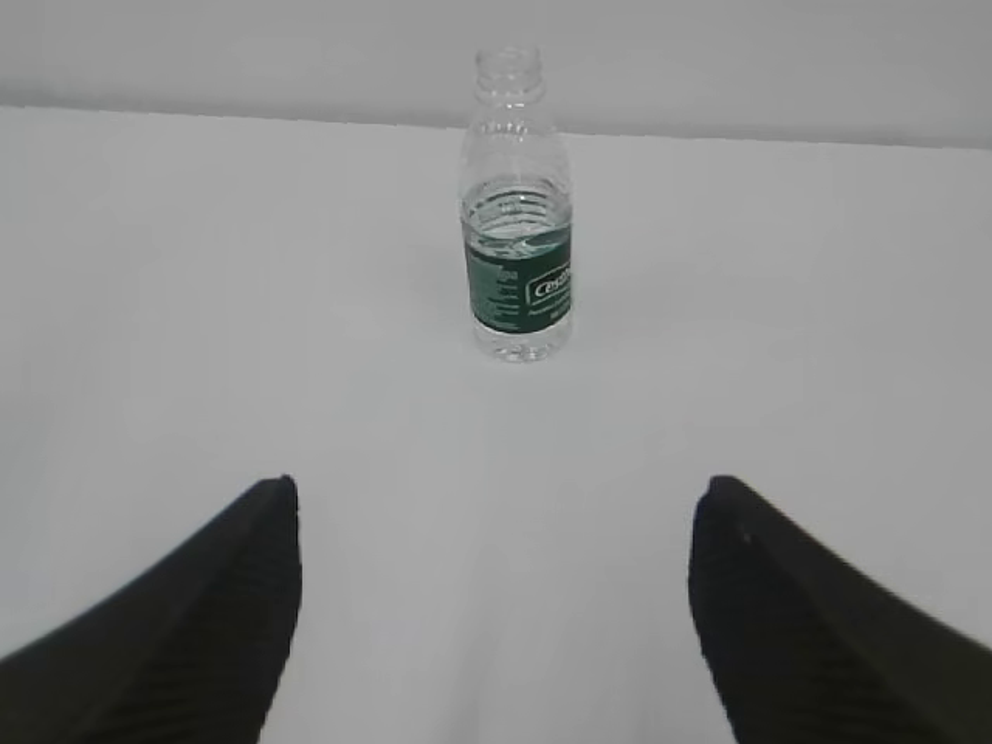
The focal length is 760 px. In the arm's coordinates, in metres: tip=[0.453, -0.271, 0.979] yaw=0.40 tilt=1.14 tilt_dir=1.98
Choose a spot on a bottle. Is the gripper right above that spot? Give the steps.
Bottle: pixel (515, 185)
Going straight down, the gripper lands: below the image
Error right in the image ≈ 0.015 m
Error up in the image ≈ 0.239 m
Image right, in the arm's axes = (cos(yaw), sin(yaw)) = (cos(0.40), sin(0.40)) = (0.921, 0.389)
Image up, in the arm's axes = (-sin(yaw), cos(yaw)) = (-0.389, 0.921)
Move = error right · image right + error up · image up = 0.015 · (0.921, 0.389) + 0.239 · (-0.389, 0.921) = (-0.079, 0.226) m
Target = tip + move = (0.453, -0.271) + (-0.079, 0.226) = (0.374, -0.045) m
Distance to move = √((-0.079)² + 0.226²) = 0.239 m
Lined up (within 0.02 m)? 0.239 ≥ 0.02, so no
